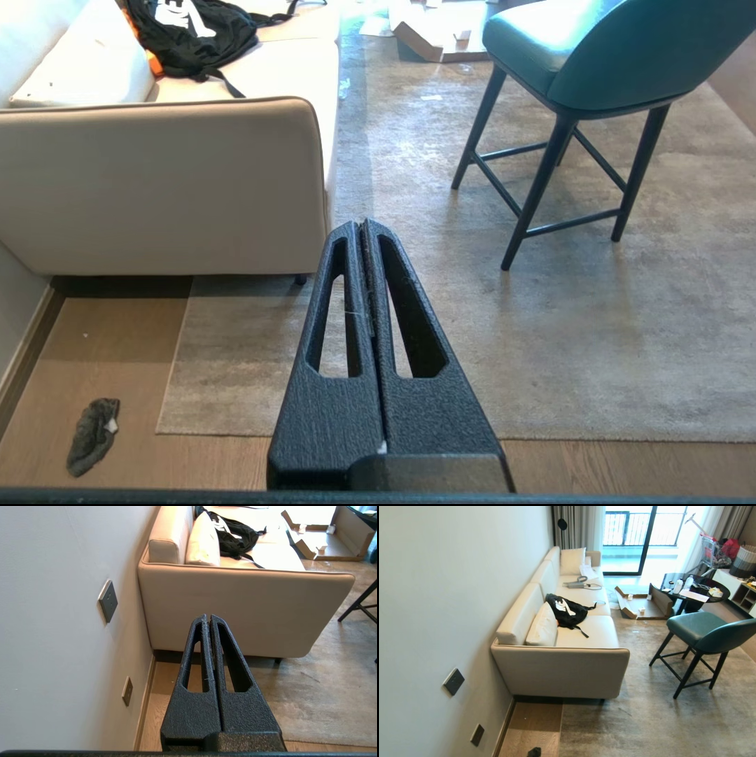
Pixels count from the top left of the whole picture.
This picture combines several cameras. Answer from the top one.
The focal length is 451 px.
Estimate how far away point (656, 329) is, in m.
1.22
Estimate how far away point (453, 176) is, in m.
1.61
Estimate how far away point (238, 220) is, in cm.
105.8
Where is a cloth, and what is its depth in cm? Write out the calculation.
Position in the image: (94, 433)
Edge pixels: (74, 432), (112, 443)
Apparent span = sqrt((112 - 74)**2 + (443 - 432)**2) = 40 px
Actual span ~ 10.2 cm
Depth = focal length * actual span / apparent span = 451 * 10.2 / 40 = 115.0 cm
